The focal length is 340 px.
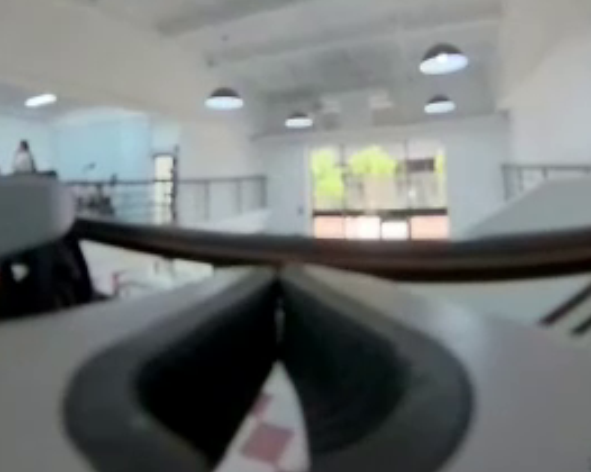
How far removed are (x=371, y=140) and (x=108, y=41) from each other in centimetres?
453.5

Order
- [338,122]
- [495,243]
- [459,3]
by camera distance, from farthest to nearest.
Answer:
[338,122] > [459,3] > [495,243]

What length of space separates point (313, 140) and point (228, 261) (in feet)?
18.218

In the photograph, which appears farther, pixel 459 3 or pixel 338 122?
pixel 338 122

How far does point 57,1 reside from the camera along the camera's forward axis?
9.140ft

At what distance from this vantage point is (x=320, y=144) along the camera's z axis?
5.969 metres

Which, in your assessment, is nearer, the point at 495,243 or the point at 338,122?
the point at 495,243

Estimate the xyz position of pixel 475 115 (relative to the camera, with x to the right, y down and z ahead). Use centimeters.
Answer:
(317.0, -188.3, 527.8)

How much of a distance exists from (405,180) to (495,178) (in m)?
1.642

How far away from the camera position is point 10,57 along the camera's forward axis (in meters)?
2.652

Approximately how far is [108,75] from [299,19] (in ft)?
9.617

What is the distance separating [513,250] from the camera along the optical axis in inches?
19.27

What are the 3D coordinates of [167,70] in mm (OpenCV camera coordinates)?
(-2090, -2539, 4727)

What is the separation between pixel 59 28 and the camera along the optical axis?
118.03 inches

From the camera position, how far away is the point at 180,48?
188.22 inches

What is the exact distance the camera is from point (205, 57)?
5155 millimetres

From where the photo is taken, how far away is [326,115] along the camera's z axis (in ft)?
18.784

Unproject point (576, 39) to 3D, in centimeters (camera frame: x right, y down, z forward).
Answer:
(258.4, -149.5, 219.5)

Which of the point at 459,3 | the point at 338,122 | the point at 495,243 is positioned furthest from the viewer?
the point at 338,122

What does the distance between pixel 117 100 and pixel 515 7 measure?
5.602 metres

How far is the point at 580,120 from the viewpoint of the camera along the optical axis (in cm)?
267.0

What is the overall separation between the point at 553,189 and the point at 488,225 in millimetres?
401
